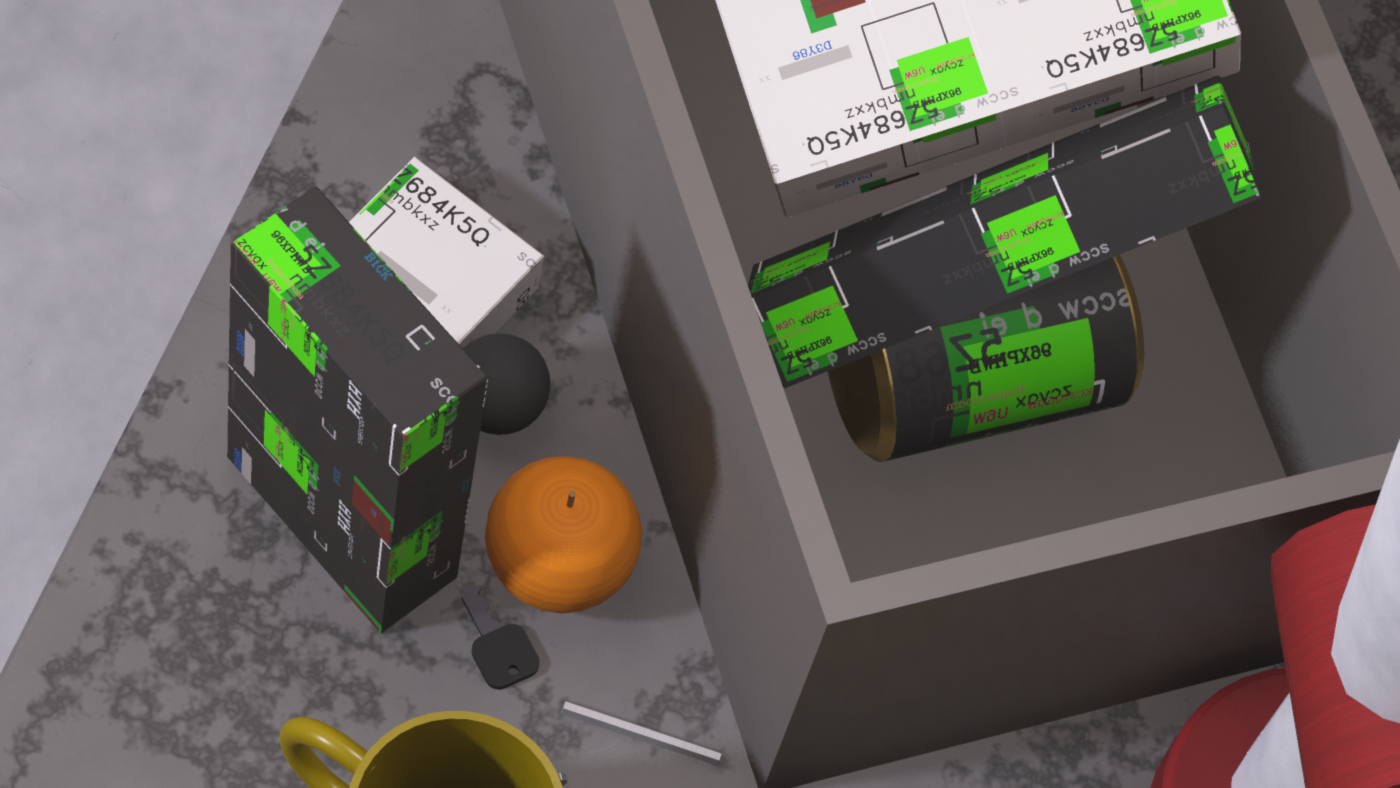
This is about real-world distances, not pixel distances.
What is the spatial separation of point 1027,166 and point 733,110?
0.646 ft

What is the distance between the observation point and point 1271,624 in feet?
4.675

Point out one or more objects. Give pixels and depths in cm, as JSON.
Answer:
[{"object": "box", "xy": [350, 408], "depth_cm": 130.3}]

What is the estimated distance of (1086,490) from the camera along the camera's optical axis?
4.902 ft

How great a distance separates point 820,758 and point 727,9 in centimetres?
28.2

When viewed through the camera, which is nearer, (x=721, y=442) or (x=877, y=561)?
(x=721, y=442)

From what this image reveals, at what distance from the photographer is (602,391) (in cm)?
149.1

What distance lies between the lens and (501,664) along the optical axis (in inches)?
56.33

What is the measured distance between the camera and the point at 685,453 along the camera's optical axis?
1419mm

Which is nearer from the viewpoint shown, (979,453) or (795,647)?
(795,647)

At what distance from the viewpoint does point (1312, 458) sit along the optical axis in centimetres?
147.8

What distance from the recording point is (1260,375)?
151.1cm

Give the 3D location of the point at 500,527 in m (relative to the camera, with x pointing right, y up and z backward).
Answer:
(-0.075, -0.050, -1.413)

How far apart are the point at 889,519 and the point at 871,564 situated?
0.021 meters

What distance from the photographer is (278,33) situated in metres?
2.615

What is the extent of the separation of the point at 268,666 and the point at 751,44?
0.979 ft

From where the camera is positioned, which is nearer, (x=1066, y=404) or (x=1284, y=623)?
(x=1284, y=623)

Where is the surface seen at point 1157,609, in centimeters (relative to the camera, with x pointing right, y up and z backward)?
(16.7, -7.9, -136.6)
